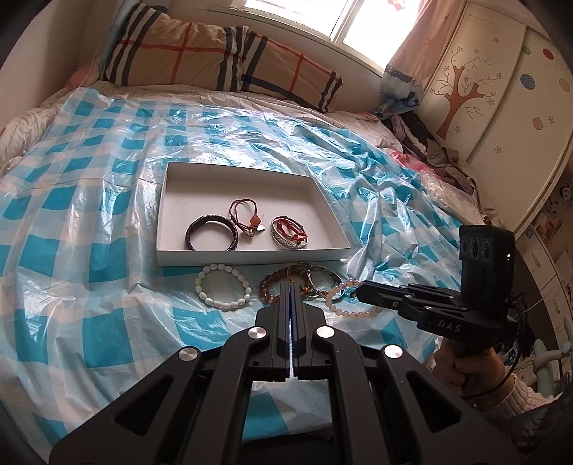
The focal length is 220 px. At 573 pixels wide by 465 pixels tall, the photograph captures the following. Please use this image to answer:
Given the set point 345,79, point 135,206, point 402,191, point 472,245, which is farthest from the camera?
point 345,79

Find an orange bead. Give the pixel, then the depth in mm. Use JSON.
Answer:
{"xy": [255, 220], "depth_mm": 343}

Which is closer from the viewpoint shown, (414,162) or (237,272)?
(237,272)

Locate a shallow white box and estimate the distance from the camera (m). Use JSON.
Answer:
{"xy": [251, 257], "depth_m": 0.281}

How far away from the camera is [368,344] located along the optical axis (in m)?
0.233

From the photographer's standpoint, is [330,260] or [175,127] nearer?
[330,260]

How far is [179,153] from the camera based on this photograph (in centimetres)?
41.5

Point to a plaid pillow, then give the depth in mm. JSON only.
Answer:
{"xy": [201, 54], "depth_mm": 637}

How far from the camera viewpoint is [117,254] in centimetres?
21.7

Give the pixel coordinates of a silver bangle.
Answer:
(288,233)

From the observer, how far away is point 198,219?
0.300 m

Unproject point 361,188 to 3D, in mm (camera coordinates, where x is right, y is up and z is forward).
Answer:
(207, 120, 565)

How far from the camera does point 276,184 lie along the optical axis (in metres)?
0.432

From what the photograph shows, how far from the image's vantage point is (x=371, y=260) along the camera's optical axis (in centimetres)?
39.1

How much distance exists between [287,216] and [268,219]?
0.036 m

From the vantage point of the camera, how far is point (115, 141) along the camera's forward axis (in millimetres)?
356

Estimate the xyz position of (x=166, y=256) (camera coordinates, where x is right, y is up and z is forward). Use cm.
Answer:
(-13.8, -2.8, 23.1)

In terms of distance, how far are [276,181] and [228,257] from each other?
214mm

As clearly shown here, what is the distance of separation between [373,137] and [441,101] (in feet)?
3.150

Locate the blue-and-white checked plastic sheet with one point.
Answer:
[90,215]

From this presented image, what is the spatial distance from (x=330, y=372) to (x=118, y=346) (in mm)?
198

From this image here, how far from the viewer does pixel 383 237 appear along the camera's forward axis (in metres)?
0.448

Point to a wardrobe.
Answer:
(501, 89)
